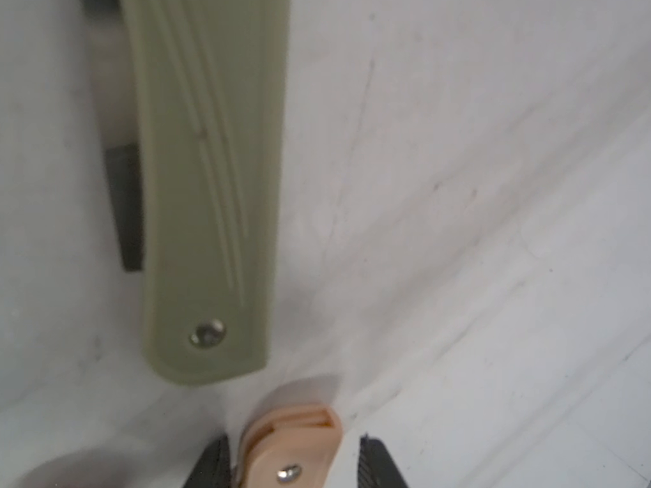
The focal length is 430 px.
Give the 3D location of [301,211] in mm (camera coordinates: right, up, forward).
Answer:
(-5, 5, 74)

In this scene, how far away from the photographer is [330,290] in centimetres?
8.6

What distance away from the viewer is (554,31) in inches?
3.18

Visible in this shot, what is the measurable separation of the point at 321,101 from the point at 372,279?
3.8cm

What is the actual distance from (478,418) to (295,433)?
7.6 centimetres

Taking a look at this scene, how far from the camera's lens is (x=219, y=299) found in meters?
0.06

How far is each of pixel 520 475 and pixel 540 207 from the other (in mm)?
131

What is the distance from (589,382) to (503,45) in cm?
14.4

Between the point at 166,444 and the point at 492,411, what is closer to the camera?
the point at 166,444

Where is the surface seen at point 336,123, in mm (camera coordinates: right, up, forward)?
(2, 18, 68)

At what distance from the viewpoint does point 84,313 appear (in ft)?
0.21

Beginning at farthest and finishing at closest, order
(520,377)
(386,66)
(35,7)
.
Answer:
(520,377)
(386,66)
(35,7)

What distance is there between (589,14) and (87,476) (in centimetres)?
12.4

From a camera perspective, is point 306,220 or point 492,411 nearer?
point 306,220

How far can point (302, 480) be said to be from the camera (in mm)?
98

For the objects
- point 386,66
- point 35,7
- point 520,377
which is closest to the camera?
point 35,7

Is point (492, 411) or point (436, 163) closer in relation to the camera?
point (436, 163)

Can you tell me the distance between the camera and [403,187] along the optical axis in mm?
82

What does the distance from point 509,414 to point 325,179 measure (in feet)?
0.39

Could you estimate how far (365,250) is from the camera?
0.279 ft

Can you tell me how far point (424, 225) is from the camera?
0.293ft

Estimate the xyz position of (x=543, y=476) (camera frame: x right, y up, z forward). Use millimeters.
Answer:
(94, -94, 202)

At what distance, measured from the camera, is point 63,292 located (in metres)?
0.06
